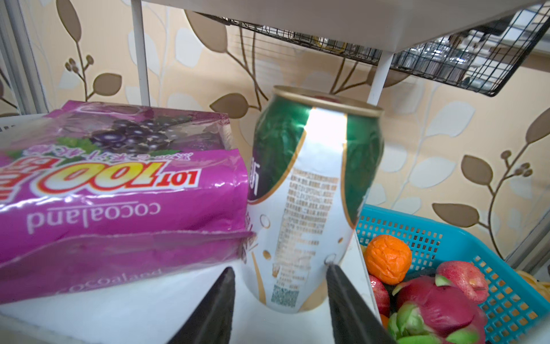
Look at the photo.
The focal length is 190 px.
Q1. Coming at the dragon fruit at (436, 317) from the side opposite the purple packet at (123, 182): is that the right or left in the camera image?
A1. right

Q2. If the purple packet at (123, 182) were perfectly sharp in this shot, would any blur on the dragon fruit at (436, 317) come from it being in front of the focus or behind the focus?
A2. behind the focus

